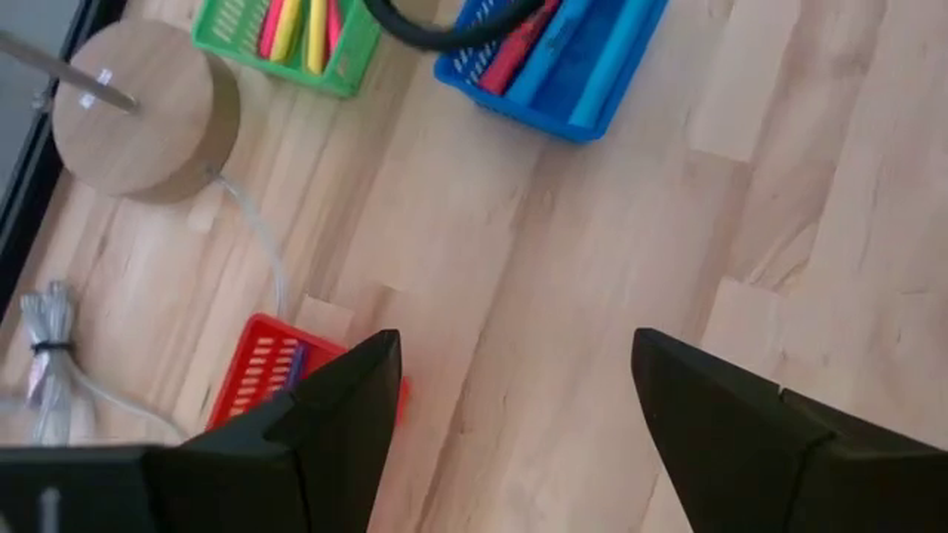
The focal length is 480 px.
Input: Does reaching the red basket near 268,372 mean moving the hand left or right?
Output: left
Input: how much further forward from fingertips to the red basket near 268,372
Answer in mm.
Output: 186 millimeters
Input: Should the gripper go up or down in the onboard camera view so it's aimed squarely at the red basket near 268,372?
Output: down
